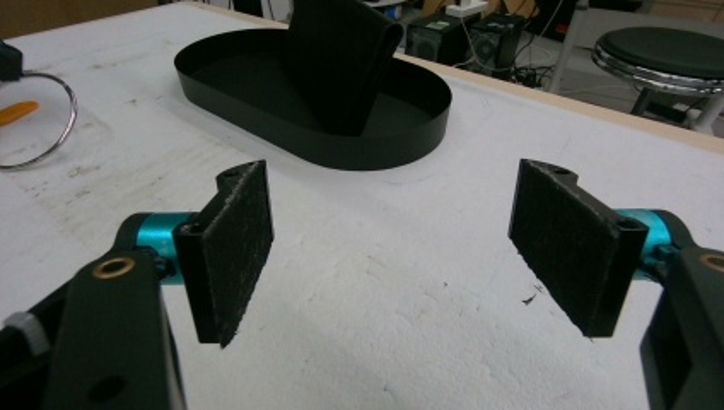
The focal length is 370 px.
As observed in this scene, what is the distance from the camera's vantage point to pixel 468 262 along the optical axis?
0.705 feet

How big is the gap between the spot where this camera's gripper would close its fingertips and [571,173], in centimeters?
5.2

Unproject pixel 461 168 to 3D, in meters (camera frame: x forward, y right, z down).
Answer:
(0.285, 0.077, -0.028)

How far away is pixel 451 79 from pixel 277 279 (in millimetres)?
313

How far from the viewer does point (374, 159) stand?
0.27 meters

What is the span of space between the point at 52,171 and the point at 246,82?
7.64 inches

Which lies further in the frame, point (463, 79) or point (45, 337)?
point (463, 79)

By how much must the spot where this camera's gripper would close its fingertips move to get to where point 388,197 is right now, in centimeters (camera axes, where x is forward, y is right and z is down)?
(14.6, 1.0, -1.1)

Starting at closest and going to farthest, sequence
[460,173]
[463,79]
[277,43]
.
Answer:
1. [460,173]
2. [463,79]
3. [277,43]

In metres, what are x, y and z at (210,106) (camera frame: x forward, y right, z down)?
(0.339, -0.138, -0.089)

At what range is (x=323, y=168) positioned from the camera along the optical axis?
28.3 cm

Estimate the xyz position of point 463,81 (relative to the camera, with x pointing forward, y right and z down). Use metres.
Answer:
(0.410, 0.113, -0.137)

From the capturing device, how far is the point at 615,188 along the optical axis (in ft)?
0.88

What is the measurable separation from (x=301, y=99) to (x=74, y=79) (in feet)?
0.85

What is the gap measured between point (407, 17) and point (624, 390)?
3004 millimetres

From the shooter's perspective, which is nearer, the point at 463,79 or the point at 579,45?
the point at 463,79

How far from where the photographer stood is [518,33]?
5.566 ft

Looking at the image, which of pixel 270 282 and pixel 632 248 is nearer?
pixel 632 248

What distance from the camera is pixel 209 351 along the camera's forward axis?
173mm

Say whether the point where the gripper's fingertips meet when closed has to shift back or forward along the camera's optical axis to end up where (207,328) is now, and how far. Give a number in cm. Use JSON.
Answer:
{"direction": "back", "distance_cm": 3.4}

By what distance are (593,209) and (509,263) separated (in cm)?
14.4

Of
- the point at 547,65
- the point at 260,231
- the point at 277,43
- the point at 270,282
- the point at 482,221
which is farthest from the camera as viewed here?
the point at 547,65

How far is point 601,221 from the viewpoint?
0.07 metres

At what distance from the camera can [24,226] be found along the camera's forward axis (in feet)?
0.77

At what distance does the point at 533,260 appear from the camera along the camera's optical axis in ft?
0.34

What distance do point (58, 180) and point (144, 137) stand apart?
2.75 inches

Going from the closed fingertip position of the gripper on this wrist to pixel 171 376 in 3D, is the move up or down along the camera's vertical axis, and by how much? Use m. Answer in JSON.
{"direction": "down", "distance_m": 0.017}
